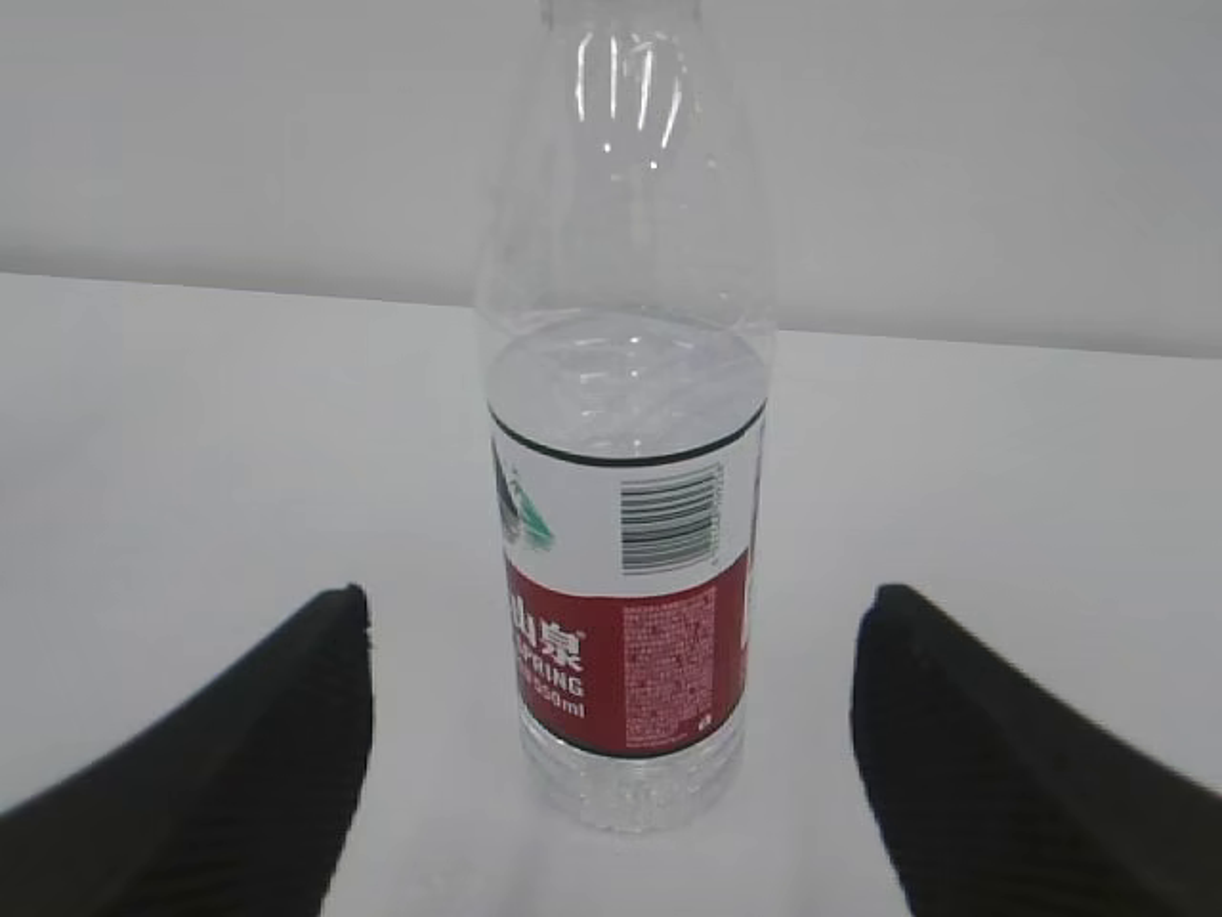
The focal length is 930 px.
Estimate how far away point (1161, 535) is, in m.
0.35
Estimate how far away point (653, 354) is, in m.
0.18
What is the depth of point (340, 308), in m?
0.53
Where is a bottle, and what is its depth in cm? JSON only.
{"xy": [634, 715], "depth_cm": 22.4}
